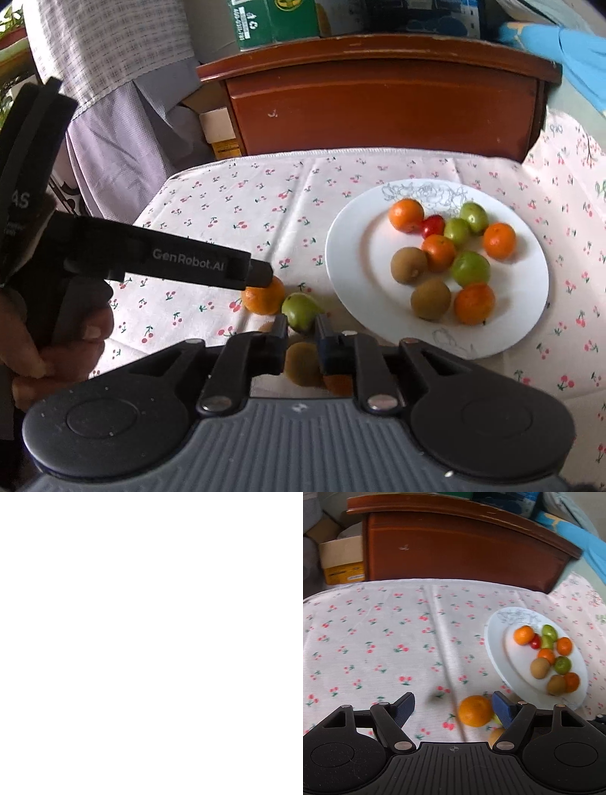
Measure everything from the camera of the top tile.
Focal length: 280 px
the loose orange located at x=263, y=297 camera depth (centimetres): 21
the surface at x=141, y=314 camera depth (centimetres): 24
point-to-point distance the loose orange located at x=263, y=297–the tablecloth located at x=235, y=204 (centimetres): 18
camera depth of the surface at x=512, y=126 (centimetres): 27
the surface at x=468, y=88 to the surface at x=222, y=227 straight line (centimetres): 35
